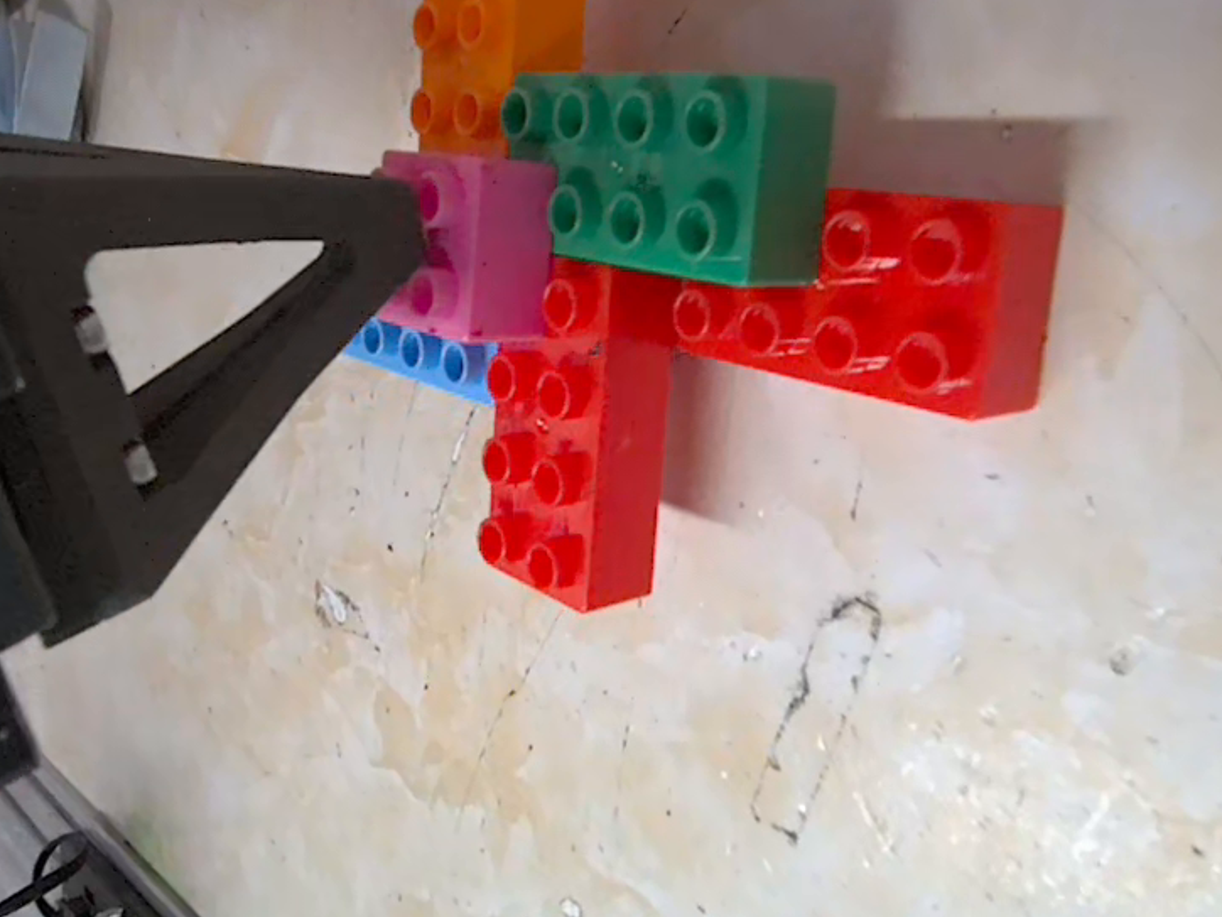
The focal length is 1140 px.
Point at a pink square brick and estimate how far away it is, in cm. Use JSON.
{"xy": [478, 282], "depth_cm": 21.1}
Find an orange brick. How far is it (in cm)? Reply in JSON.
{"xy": [500, 22], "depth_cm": 22.4}
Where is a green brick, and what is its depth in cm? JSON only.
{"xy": [691, 162], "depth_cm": 19.0}
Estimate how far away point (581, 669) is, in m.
0.280
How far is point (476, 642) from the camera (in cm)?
31.3
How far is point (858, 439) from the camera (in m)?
0.214
